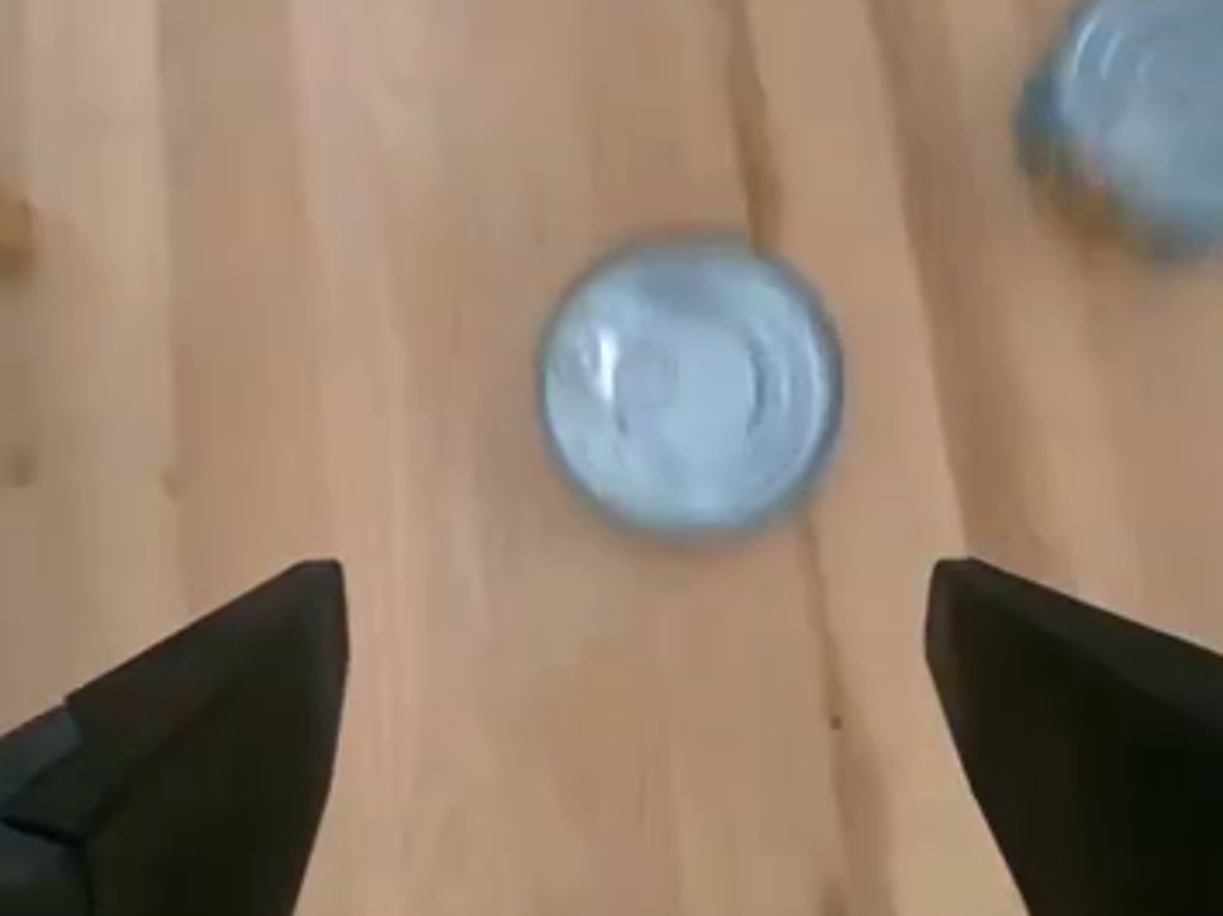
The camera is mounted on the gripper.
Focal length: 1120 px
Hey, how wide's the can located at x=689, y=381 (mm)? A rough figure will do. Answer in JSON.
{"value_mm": 83}

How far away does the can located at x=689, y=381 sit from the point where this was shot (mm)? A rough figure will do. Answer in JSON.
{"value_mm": 312}

